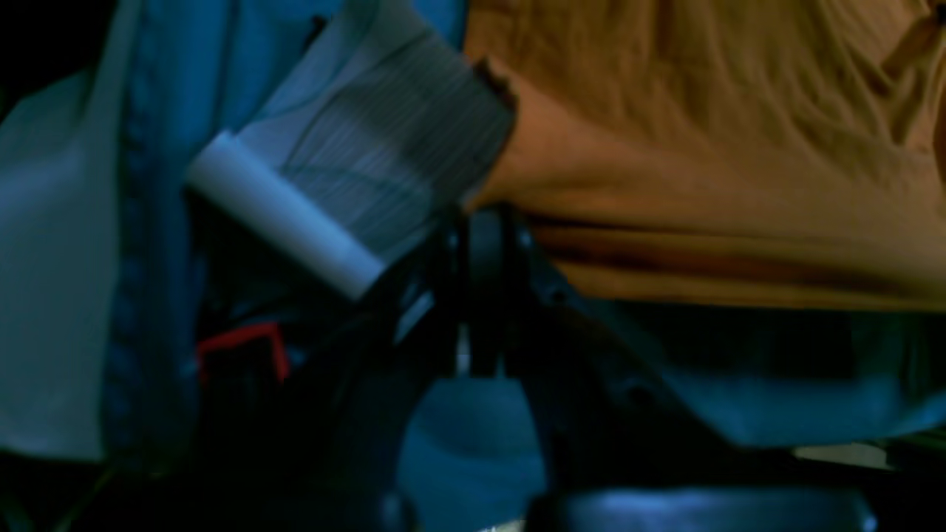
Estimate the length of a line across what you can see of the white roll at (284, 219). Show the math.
Real span ≈ 2.0 cm
Edges: (266, 241), (305, 196)
Span in pixels = √((305 − 266)² + (241 − 196)²) = 60 px
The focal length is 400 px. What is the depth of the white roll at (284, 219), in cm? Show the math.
Depth = focal length × real span / span in pixels = 400 × 2.0 / 60 = 13.3 cm
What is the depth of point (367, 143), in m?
0.160
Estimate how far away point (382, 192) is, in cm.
16.2
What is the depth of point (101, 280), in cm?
13.5
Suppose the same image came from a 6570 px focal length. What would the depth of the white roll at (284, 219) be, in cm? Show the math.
Depth = focal length × real span / span in pixels = 6570 × 2.0 / 60 = 219.0 cm
